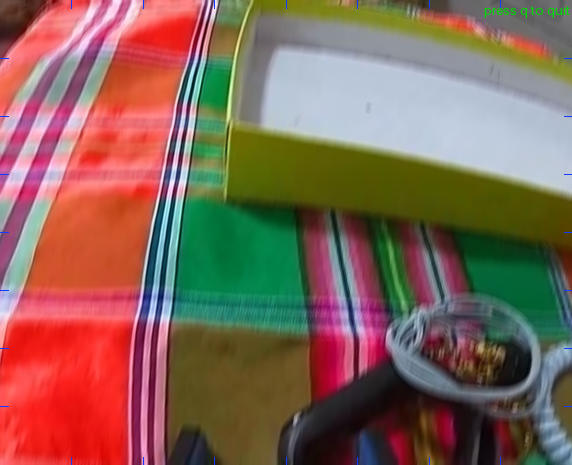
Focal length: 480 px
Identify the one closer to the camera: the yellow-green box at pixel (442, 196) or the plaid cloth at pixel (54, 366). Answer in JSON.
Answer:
{"answer": "plaid cloth"}
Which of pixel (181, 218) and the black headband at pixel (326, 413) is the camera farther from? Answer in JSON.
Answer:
{"answer": "pixel (181, 218)"}
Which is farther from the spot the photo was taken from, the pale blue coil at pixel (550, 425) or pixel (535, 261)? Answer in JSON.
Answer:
{"answer": "pixel (535, 261)"}
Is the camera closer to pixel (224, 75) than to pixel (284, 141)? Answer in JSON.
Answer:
{"answer": false}
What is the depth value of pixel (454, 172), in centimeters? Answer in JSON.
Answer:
{"answer_cm": 16}
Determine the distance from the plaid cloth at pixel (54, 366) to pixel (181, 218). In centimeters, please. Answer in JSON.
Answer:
{"answer_cm": 7}
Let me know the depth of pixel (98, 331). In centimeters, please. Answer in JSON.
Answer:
{"answer_cm": 13}
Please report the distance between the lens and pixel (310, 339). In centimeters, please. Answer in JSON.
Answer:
{"answer_cm": 14}
